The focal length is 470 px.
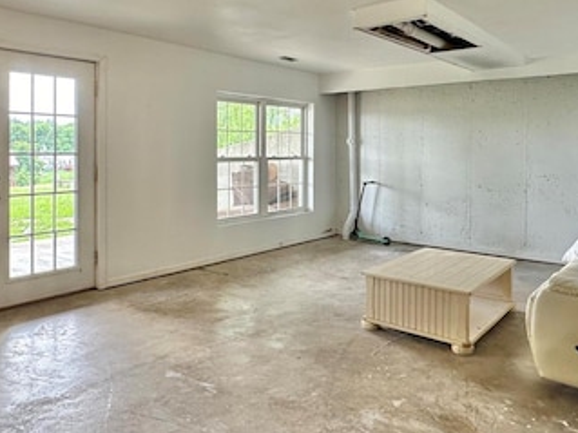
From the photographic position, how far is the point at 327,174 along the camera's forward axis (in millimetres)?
6952

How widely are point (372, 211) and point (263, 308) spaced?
3297 mm

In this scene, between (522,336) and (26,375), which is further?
(522,336)

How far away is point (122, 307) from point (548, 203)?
4.65m

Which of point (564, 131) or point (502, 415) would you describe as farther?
point (564, 131)

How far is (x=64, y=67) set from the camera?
12.6 feet

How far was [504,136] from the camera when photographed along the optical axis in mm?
5645

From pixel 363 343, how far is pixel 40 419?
1.92m

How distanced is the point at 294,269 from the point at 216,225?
3.31 feet

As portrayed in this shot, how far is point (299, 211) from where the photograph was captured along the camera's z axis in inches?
261

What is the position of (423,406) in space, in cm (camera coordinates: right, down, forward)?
(66, 93, 253)

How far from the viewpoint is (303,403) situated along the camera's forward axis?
99.6 inches

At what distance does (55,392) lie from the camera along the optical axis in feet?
8.45

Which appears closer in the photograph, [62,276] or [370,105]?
[62,276]

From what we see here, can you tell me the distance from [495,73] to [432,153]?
1335 mm

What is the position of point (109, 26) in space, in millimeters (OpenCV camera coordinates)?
(-1586, -1689, 3909)

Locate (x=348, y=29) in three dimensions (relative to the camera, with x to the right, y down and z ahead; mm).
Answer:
(515, -1658, 3985)

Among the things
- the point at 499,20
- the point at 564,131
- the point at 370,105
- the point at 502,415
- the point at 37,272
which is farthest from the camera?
the point at 370,105

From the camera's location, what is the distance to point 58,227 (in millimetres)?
4044

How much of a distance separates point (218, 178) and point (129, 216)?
1.25m

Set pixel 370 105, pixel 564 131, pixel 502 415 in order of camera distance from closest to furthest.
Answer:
pixel 502 415 < pixel 564 131 < pixel 370 105

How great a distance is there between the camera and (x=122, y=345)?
3.16 metres

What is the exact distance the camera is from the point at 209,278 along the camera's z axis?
4823 millimetres
